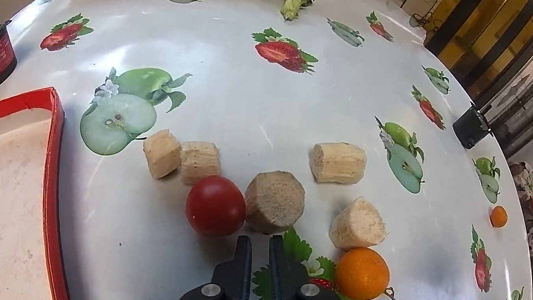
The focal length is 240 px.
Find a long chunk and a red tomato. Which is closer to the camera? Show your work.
Long chunk: at (337, 163), depth ≈ 15.9 cm
Red tomato: at (215, 205), depth ≈ 11.6 cm
Comparison: 11.6 < 15.9
Closer to the camera: red tomato
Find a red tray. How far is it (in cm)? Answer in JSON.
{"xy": [56, 158], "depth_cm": 11.1}
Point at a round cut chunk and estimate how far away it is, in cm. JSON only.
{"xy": [275, 203], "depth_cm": 12.6}
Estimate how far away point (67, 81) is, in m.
0.154
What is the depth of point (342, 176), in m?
0.165
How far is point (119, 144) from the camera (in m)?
0.145
